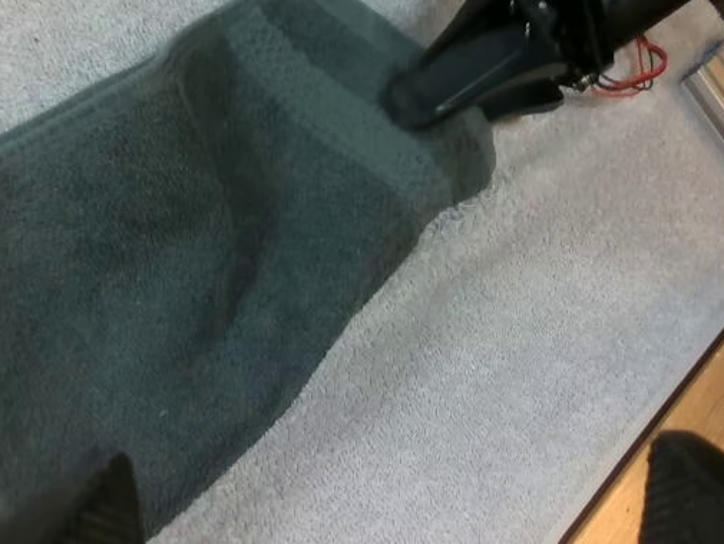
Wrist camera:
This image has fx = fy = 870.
point <75, 526> depth estimate:
8.0 cm
point <159, 59> camera distance:
36.6 cm
viewer distance to point <445, 461>:
37.5 cm
point <466, 274> observed depth:
40.9 cm
range to point <565, 26>:
35.5 cm
point <445, 461> to point <75, 526> dist:
30.8 cm
point <488, 383> distance from viewpoint:
39.7 cm
estimated depth of point <294, 266>:
36.5 cm
